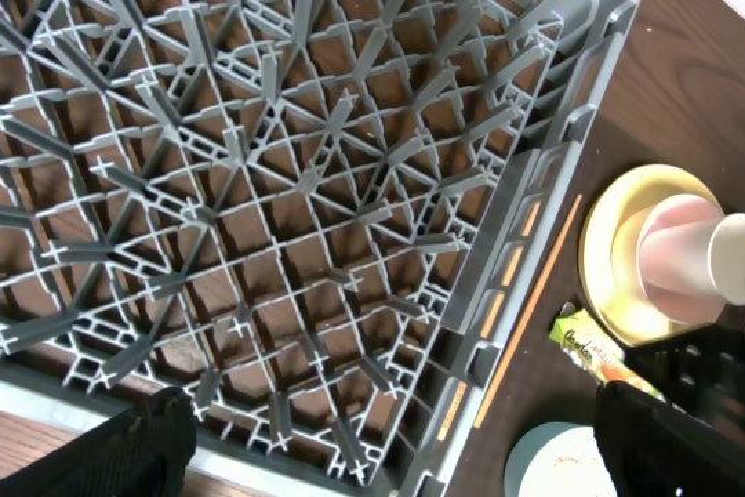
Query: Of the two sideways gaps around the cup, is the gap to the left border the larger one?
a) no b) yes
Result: b
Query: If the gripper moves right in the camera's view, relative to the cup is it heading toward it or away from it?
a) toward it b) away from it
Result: a
